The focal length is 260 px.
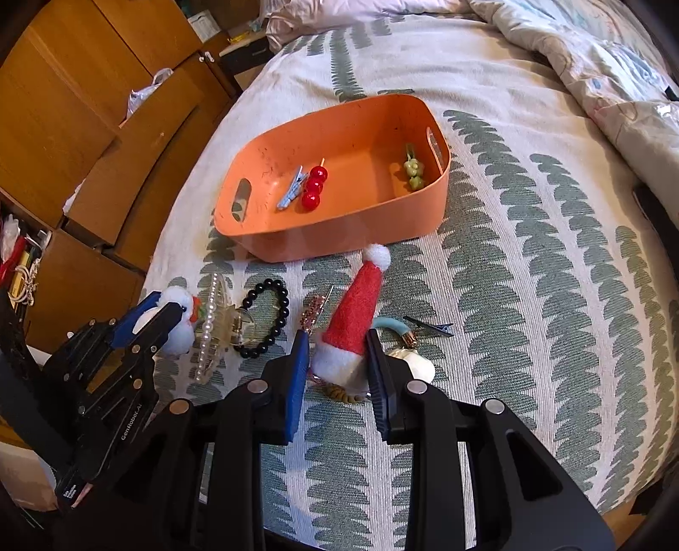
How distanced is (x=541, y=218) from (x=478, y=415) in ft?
0.627

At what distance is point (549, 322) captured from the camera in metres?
0.142

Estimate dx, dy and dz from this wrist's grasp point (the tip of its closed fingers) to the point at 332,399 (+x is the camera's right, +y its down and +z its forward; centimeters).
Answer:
(-0.3, 5.9, 5.3)

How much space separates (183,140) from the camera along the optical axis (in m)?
0.914

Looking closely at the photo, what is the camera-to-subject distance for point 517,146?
0.203m

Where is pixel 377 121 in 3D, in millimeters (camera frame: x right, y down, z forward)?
(44, -157, 239)

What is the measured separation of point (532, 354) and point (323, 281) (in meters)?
0.182

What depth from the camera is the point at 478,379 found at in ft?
0.494

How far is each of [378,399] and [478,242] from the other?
0.505 ft

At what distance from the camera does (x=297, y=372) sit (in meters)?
0.090

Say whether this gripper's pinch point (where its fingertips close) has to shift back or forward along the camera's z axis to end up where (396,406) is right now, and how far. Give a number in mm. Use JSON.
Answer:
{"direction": "back", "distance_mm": 55}

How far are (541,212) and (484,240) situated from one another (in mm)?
70

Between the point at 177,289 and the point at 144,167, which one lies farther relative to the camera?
the point at 144,167

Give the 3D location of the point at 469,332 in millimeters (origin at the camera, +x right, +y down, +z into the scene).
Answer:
(94, 42, 164)

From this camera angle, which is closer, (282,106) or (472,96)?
(472,96)

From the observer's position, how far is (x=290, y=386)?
0.267ft

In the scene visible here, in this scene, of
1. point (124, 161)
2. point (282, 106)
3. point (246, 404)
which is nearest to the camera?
point (246, 404)

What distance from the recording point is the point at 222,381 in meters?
0.210

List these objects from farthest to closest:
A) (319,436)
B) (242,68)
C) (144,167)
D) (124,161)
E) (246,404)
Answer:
(242,68) > (144,167) > (124,161) > (319,436) > (246,404)

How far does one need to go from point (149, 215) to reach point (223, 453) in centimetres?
105.7

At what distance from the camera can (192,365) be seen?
0.738 feet

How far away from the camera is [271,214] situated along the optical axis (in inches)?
11.04

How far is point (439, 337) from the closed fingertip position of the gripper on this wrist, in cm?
8.6

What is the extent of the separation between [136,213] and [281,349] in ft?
2.979

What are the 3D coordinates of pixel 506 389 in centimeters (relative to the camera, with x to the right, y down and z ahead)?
(11.9, 8.1, 14.0)

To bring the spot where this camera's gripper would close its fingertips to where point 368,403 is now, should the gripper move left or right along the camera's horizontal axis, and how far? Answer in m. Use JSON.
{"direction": "right", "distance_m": 0.023}

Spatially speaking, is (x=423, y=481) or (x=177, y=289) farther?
(x=177, y=289)
